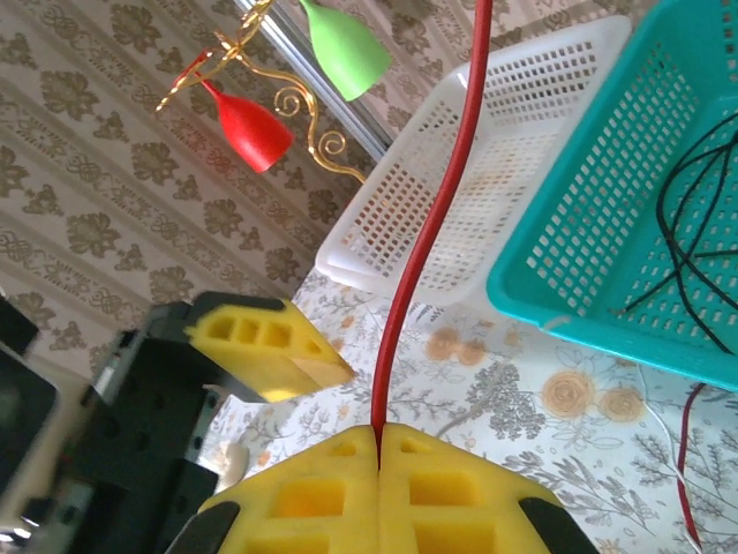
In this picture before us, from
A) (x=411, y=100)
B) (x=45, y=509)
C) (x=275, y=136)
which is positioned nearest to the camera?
(x=45, y=509)

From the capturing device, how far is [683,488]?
0.277m

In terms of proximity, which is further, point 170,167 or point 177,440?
point 170,167

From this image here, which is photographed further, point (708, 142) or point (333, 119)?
point (333, 119)

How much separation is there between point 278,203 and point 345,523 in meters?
0.800

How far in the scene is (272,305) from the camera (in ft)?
0.594

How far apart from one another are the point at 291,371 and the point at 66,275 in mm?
611

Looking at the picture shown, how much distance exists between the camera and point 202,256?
2.461 ft

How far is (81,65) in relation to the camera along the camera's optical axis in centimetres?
62.6

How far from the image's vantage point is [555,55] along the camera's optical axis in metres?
0.503

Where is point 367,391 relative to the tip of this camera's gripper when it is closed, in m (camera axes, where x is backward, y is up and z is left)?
(-0.418, -0.095, 0.007)

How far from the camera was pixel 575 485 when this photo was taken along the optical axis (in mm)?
317

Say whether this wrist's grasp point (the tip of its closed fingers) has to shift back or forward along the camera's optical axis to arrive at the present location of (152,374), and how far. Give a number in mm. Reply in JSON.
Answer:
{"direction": "forward", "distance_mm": 88}

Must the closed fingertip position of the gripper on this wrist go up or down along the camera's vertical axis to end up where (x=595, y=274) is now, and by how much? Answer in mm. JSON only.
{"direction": "up", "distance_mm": 38}

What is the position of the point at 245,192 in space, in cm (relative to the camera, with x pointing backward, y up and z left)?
(-78.4, 14.7, 22.2)

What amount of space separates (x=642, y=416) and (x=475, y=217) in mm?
307

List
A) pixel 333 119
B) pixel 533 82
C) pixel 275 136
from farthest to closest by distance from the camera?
1. pixel 333 119
2. pixel 275 136
3. pixel 533 82

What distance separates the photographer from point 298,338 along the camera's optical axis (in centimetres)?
17.4

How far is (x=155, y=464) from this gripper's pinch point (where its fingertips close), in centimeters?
12.6

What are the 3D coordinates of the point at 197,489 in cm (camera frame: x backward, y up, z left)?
(-18.9, -9.0, 7.4)

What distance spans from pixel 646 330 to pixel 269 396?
0.966 ft

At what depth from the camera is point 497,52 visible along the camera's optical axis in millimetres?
557

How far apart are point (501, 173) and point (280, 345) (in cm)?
47.9

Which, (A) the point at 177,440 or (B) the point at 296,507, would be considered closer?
(B) the point at 296,507

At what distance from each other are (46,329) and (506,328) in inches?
24.43

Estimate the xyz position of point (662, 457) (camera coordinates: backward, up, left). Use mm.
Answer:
(-293, -119, -191)

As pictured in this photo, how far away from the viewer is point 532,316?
295 mm
